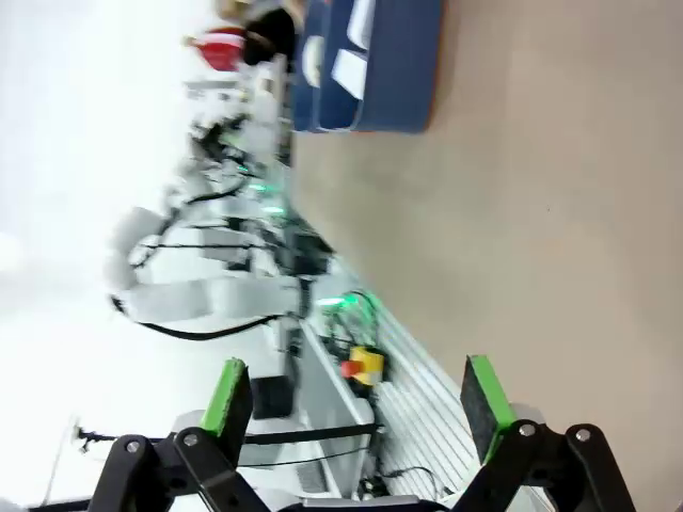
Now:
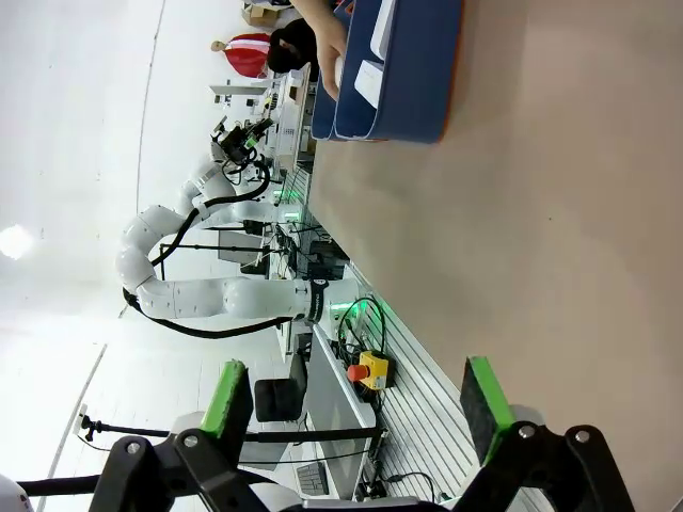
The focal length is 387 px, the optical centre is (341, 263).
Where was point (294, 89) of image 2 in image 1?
[269, 81]
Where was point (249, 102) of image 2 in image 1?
[222, 97]
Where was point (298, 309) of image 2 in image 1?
[286, 306]
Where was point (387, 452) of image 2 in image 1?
[386, 448]
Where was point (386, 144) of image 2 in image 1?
[369, 135]
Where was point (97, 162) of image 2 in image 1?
[75, 167]
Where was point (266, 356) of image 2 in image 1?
[256, 355]
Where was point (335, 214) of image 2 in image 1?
[319, 209]
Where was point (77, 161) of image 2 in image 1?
[54, 168]
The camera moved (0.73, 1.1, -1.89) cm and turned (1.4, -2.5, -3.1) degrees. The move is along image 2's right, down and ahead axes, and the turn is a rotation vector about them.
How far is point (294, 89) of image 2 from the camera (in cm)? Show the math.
Same point in image 1: (269, 81)
Lens distortion: too large to triangulate
Depth ≈ 198.1 cm
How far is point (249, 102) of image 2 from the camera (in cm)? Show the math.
Same point in image 1: (222, 97)
Lens distortion: too large to triangulate
Depth ≈ 394.6 cm
